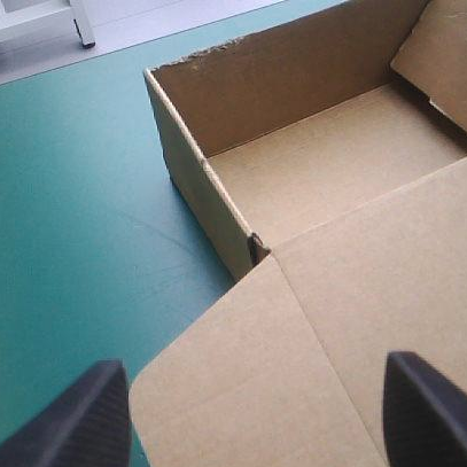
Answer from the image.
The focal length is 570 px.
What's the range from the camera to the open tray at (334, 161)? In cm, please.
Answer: It's about 46.4cm away.
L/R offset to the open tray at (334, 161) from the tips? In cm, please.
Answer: About 7.1cm to the right, I think.
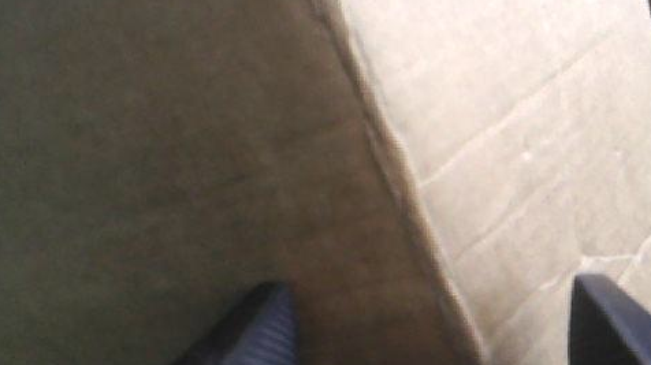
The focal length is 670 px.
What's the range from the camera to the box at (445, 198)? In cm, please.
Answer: It's about 11.5cm away.
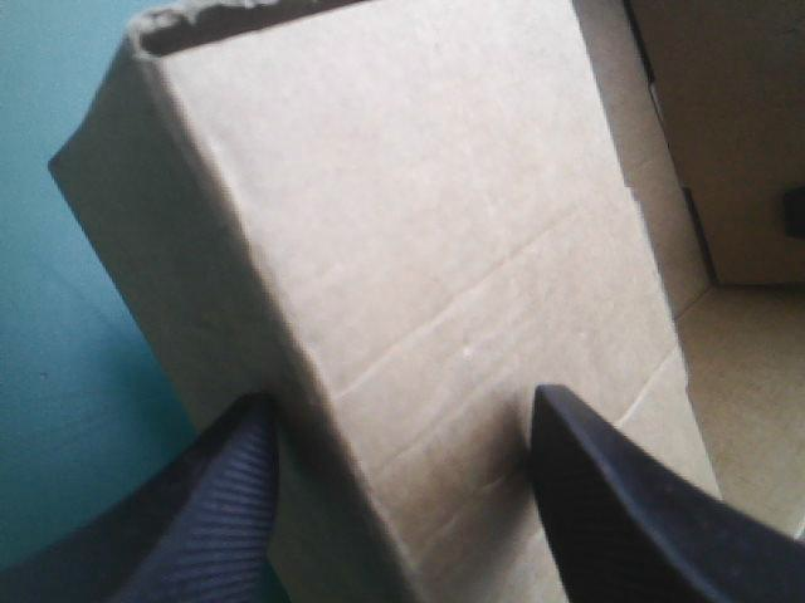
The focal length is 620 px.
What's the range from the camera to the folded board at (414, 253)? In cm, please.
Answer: It's about 11.7cm away.
